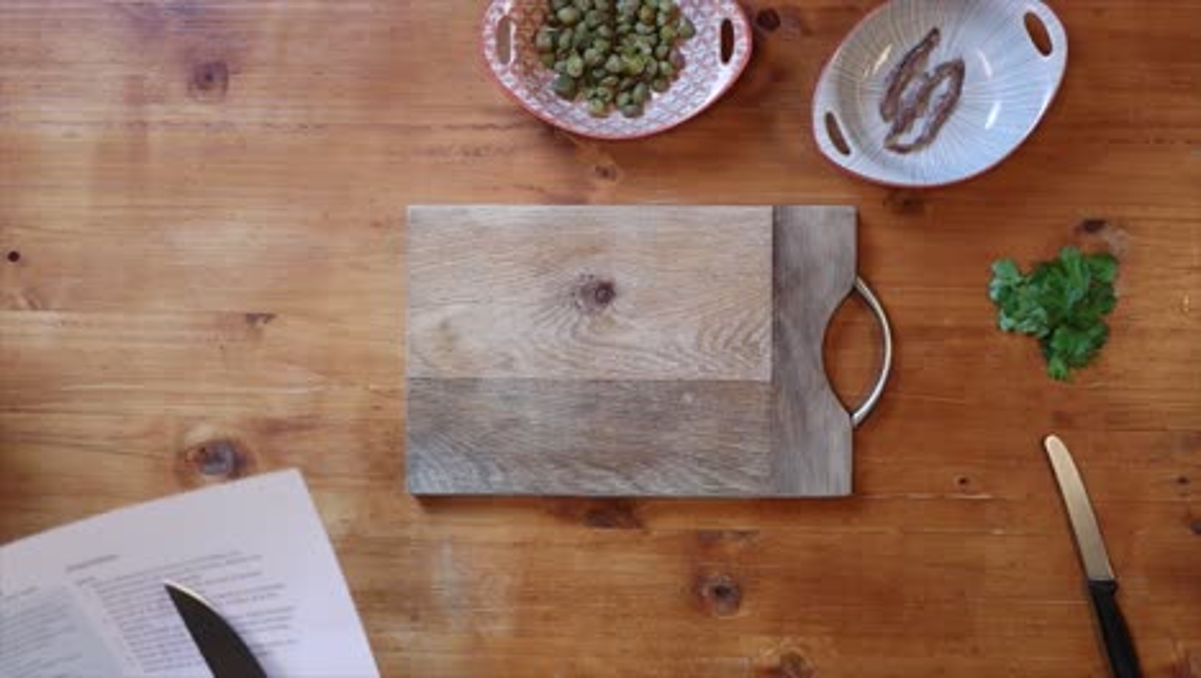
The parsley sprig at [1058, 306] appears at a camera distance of 1.168 m.
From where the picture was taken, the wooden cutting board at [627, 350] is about 1.174 m away.
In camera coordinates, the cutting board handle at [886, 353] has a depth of 1.180 m.
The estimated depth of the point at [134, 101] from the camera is 1.204 m.
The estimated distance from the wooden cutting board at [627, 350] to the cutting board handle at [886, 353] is 0.190 m.
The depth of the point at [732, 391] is 1.172 m.
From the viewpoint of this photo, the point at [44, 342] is 1.204 m away.
